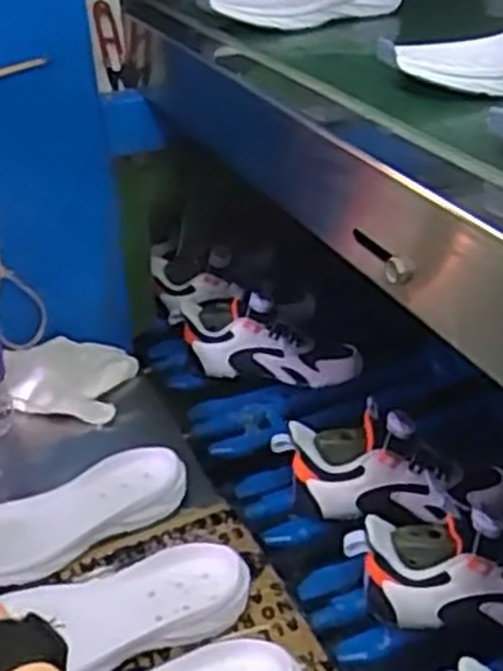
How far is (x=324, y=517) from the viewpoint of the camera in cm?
79.8

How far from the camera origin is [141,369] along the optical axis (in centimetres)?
100.8

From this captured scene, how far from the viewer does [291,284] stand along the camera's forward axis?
1150 millimetres

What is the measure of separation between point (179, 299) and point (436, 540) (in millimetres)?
503

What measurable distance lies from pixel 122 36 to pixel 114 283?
277mm

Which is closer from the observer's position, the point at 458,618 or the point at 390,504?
the point at 458,618

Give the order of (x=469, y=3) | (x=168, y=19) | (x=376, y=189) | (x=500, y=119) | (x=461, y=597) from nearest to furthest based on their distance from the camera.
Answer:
1. (x=500, y=119)
2. (x=376, y=189)
3. (x=461, y=597)
4. (x=168, y=19)
5. (x=469, y=3)

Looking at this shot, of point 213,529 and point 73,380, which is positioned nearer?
point 213,529

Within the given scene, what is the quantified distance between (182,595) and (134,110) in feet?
1.57

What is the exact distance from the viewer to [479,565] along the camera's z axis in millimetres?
661

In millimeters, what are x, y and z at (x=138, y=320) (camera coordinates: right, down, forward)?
(-133, -19, 1028)

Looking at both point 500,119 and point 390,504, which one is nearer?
point 500,119

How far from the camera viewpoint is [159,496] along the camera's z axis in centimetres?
78.3

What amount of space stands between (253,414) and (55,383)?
21.5 centimetres

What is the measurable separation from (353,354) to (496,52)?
431mm

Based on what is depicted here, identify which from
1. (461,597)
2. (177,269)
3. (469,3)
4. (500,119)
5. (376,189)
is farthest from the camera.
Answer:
(177,269)

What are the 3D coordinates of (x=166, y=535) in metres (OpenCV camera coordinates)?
(-0.074, 0.174, 0.770)

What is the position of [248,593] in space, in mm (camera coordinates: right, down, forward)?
(-2, 200, 684)

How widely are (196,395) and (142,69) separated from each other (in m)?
0.37

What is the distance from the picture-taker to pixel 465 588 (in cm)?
66.7

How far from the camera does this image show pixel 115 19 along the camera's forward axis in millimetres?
857

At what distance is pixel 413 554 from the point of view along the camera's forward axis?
0.68m

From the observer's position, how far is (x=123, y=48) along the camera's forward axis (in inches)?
34.48
